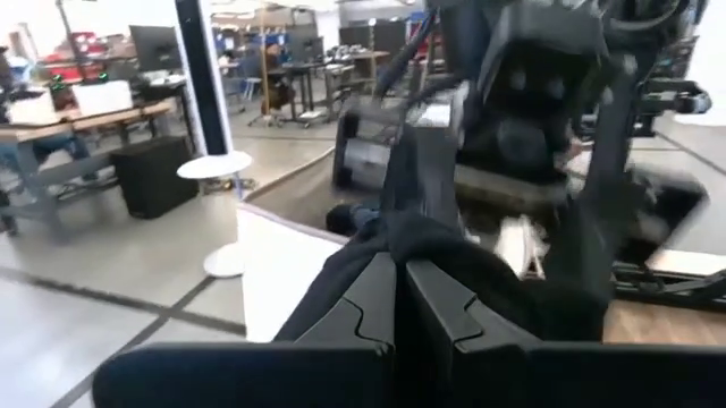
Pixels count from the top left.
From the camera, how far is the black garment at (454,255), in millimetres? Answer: around 101 millimetres
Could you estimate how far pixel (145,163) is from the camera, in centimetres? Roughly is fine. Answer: around 289 centimetres
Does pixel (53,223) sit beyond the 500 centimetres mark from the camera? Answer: no
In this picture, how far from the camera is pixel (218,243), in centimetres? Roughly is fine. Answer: around 263 centimetres
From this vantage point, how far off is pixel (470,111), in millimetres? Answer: around 194 millimetres
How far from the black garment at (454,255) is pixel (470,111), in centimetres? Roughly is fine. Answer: around 12 centimetres
